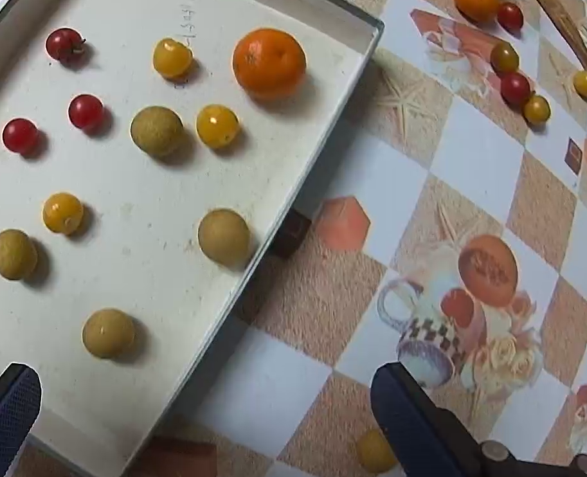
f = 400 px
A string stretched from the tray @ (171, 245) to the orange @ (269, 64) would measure 10.6 centimetres.
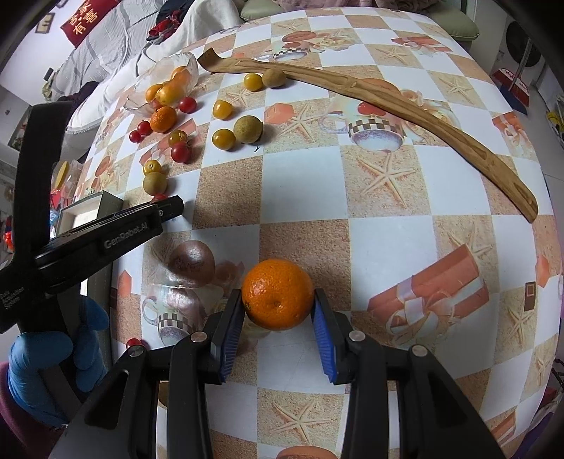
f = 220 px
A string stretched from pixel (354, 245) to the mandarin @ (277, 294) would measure 7.0 centimetres.
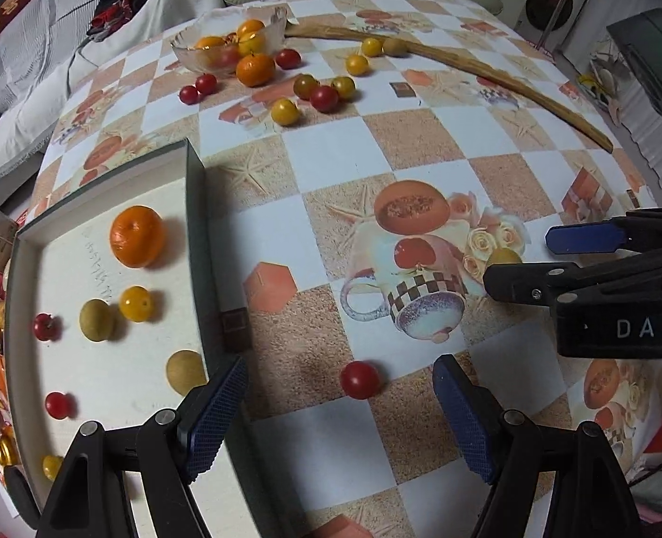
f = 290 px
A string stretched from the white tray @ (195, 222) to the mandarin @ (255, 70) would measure 16.1 centimetres.
